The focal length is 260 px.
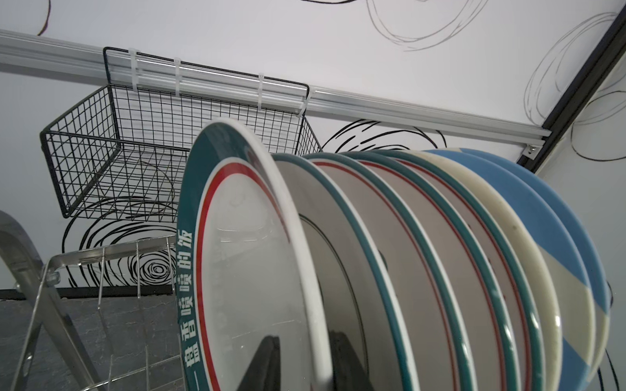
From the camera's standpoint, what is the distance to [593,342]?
0.140m

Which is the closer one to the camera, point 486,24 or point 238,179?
point 238,179

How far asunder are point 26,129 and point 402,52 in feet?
1.885

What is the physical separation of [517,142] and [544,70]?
135 mm

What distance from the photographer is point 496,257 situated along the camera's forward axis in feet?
0.402

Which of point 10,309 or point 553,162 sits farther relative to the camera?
point 553,162

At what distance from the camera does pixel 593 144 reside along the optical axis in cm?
51.4

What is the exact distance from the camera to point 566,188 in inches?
21.50

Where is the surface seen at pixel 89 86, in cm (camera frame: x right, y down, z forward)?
(-30.0, -13.7, 34.0)

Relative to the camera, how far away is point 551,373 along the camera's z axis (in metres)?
0.120

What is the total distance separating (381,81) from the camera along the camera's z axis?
1.444 ft

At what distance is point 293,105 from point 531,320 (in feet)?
1.150

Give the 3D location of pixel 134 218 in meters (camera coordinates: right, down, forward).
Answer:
(-0.341, 0.041, 0.488)

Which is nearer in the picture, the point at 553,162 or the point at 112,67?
the point at 112,67

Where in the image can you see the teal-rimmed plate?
(245, 272)

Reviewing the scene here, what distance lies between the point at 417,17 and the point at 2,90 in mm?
588

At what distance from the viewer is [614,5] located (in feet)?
1.504

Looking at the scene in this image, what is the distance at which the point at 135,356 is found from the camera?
0.437 metres
